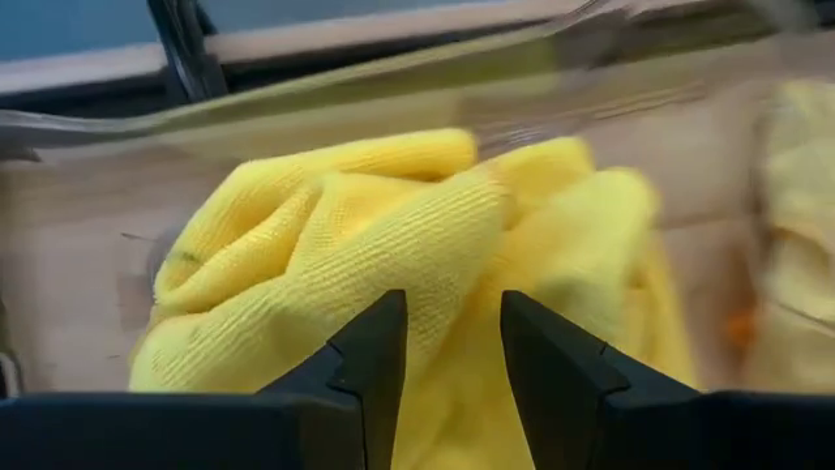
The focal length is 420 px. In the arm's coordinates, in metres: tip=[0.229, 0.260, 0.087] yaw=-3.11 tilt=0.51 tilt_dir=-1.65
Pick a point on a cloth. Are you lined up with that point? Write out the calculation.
Cloth: at (792, 347)
Spot straight below the gripper: (453, 311)
Offset right in the picture ~ 0.158 m
Offset up in the picture ~ -0.017 m
Picture right, in the arm's axes = (cos(yaw), sin(yaw)) = (cos(-3.11), sin(-3.11)) = (-1.000, -0.032)
Picture up, in the arm's axes = (-sin(yaw), cos(yaw)) = (0.032, -1.000)
Move = offset right * picture right + offset up * picture up = 0.158 * (-1.000, -0.032) + (-0.017) * (0.032, -1.000) = (-0.159, 0.012) m
Target = tip + move = (0.229, 0.260) + (-0.159, 0.012) = (0.070, 0.272) m
Distance to move = sqrt((-0.159)**2 + 0.012**2) = 0.159 m
Lined up (within 0.02 m)? 0.159 >= 0.02, so no
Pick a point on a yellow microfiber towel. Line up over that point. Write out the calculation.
Yellow microfiber towel: at (343, 222)
Spot straight below the gripper: (453, 311)
Offset right in the picture ~ -0.032 m
Offset up in the picture ~ 0.026 m
Picture right, in the arm's axes = (cos(yaw), sin(yaw)) = (cos(-3.11), sin(-3.11)) = (-1.000, -0.032)
Picture up, in the arm's axes = (-sin(yaw), cos(yaw)) = (0.032, -1.000)
Move = offset right * picture right + offset up * picture up = -0.032 * (-1.000, -0.032) + 0.026 * (0.032, -1.000) = (0.033, -0.025) m
Target = tip + move = (0.229, 0.260) + (0.033, -0.025) = (0.262, 0.235) m
Distance to move = sqrt(0.033**2 + (-0.025)**2) = 0.041 m
Lined up before the move (within 0.02 m)? 0.041 >= 0.02, so no
